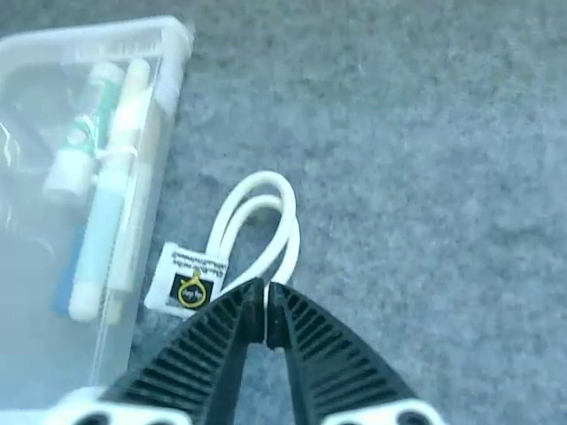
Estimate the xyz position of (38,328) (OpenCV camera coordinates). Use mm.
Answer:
(-109, 50, 171)

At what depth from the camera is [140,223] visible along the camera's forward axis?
181 millimetres

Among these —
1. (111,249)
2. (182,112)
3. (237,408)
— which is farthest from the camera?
(182,112)

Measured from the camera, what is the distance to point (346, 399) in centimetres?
7.9

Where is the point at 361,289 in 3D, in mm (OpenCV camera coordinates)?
(28, 32, 167)

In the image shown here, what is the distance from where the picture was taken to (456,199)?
182mm

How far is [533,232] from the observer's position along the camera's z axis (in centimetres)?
17.2

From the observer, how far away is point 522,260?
16.7cm

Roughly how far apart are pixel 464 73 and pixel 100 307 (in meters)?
0.21

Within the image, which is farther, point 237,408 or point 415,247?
point 415,247

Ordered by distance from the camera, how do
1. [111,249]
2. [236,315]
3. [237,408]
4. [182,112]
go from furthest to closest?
[182,112] > [111,249] > [237,408] > [236,315]

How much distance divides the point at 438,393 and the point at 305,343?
77 mm

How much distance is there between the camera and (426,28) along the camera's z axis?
23.8cm

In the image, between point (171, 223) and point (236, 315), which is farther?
point (171, 223)

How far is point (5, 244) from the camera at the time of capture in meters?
0.19

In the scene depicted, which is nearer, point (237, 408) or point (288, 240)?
point (237, 408)

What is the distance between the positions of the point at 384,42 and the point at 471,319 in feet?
0.54

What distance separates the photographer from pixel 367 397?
80mm

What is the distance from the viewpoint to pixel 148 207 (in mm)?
188

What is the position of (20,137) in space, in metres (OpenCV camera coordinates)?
(-0.153, -0.042, 0.224)

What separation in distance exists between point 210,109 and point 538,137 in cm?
16.8

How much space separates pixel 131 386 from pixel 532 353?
0.464 feet

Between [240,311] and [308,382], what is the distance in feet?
0.11
